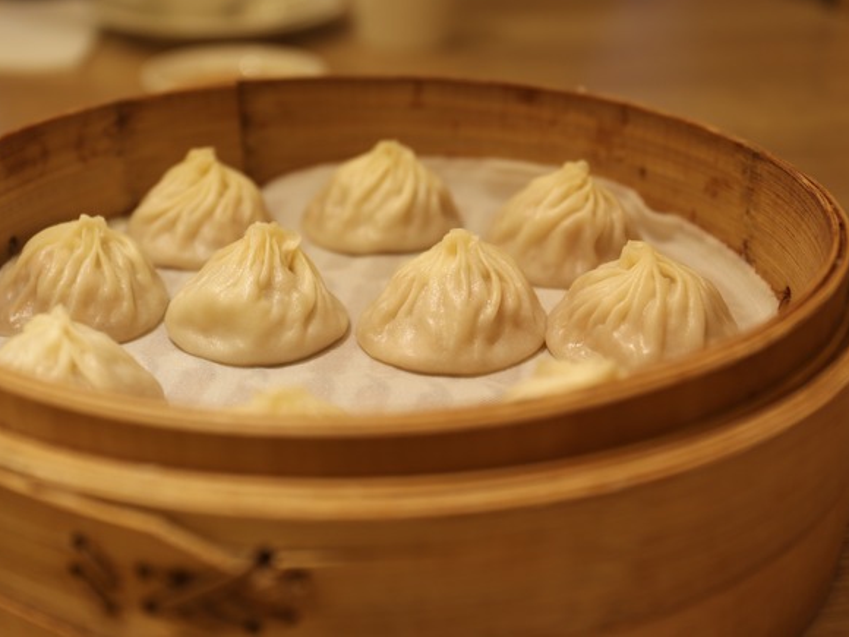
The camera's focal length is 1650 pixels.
wondering how long the soup dumpling located at (637, 311) is
In millimeters, please. Return JSON.

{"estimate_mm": 48}

The small dumpling located at (454, 311) — how wide is it in reality? In millimeters, please. Return JSON.

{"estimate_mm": 51}

Compute the real length of the blurred white dish in background located at (226, 65). In millimeters, please. Return JSON.

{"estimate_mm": 86}

Pick the nearer of the soup dumpling located at (637, 311) and the blurred white dish in background located at (226, 65). Return JSON.

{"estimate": "soup dumpling"}

